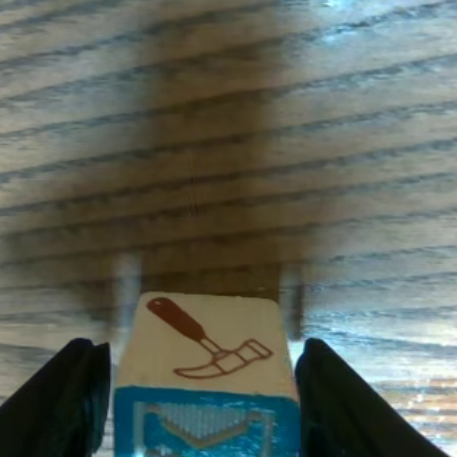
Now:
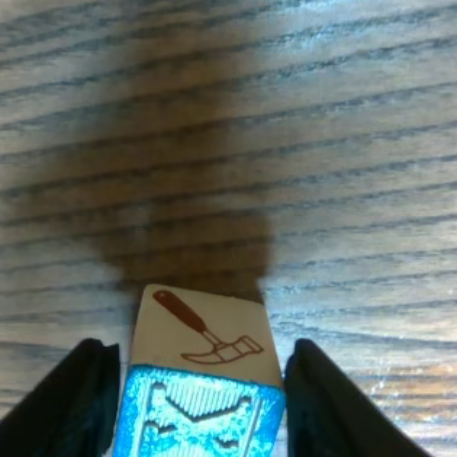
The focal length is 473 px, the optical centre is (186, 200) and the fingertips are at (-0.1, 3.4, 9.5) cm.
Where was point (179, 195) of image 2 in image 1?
[187, 179]
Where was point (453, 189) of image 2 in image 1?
out of view
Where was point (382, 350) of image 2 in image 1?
[421, 358]
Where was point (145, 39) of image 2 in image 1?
[148, 0]
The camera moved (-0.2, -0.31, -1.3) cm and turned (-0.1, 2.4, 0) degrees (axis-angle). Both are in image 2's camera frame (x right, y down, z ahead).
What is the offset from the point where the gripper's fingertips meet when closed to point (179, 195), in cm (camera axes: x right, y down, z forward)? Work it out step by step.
Match in image 1: (187, 179)
Lens distortion: small
With the camera's turn undone = (187, 179) rotated by (0.1, -2.4, 0) degrees = (167, 178)
Disparity in y = 178 − 195 = -17 px
Pixels from centre = 178 − 200 = -22 px
Depth = (focal length × move down − pixels from centre × move ahead) ÷ disparity = (473 × (-0.31) − (-22) × (-1.3)) ÷ (-17) = (-146.63 − 28.6) ÷ (-17) = -175.23 ÷ (-17) = 10.3 cm
Right of the camera = (x − centre x) × depth ÷ focal length = (179 − 186) × 10.3 ÷ 473 = -0.2 cm
Down from the camera = (y − centre y) × depth ÷ focal length = (195 − 200) × 10.3 ÷ 473 = -0.1 cm
From the fingertips = (right, down, depth) − fingertips = (-0.2, -0.1, 10.3) − (-0.1, 3.4, 9.5) = (-0.1, -3.5, 0.8) cm
If I closed now, would that point be between the fingertips? no
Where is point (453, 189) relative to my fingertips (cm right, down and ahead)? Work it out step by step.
Match in image 1: out of view, so can't triangulate
Estimated depth ≈ 10.5 cm
Right of the camera = (x − centre x) × depth ÷ focal length = (453 − 186) × 10.5 ÷ 473 = 5.9 cm
Down from the camera = (y − centre y) × depth ÷ focal length = (189 − 200) × 10.5 ÷ 473 = -0.2 cm
From the fingertips = (right, down, depth) − fingertips = (5.9, -0.2, 10.5) − (-0.1, 3.4, 9.5) = (6.0, -3.6, 1.0) cm
If I closed now, would that point be between the fingertips? no
